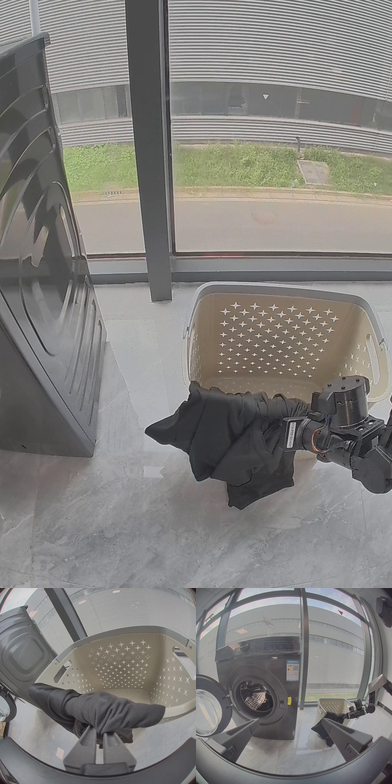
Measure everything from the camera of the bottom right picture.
### Depth to point [291, 625], please.
roughly 770 millimeters

### Estimate the real-world distance between point [331, 658] and point [258, 733].
roughly 1387 millimeters

### Let me know the depth of point [252, 661].
roughly 302 millimeters

### Tell me the distance between the camera and point [285, 692].
roughly 375 millimeters

### In this picture, how far from the camera is point [278, 691]?
roughly 379 millimeters

